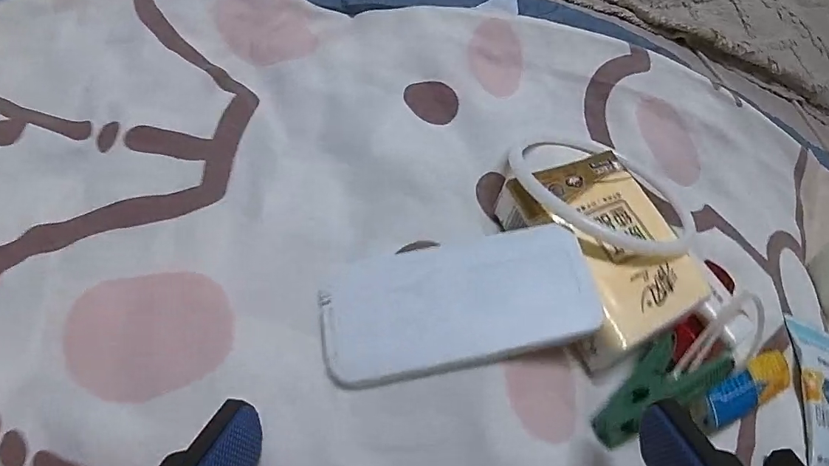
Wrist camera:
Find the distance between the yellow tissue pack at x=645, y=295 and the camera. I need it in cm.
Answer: Approximately 14.3cm.
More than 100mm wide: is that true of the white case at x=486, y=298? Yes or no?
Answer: no
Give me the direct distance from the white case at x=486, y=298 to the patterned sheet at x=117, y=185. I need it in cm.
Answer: I'd say 14.0cm.
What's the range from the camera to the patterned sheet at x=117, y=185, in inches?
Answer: Maybe 5.3in.
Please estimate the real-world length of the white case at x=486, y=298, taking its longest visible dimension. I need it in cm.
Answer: Approximately 8.4cm.
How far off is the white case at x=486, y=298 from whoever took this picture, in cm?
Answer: Depth: 13.8cm.
